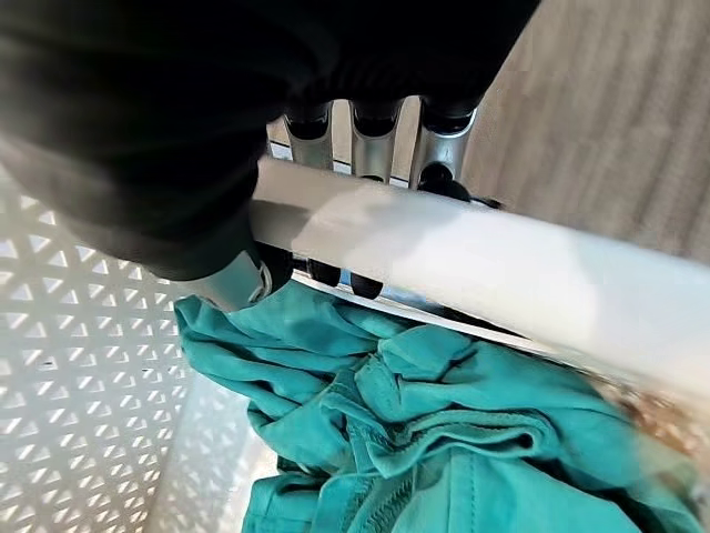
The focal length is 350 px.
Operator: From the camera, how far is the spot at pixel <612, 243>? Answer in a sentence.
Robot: The camera is separated from the spot at pixel <612, 243> by 83 mm.
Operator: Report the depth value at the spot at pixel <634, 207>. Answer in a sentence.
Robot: In camera coordinates, the spot at pixel <634, 207> has a depth of 752 mm.
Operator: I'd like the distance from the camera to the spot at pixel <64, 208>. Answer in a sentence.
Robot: Along the camera's viewing axis, the spot at pixel <64, 208> is 62 mm out.
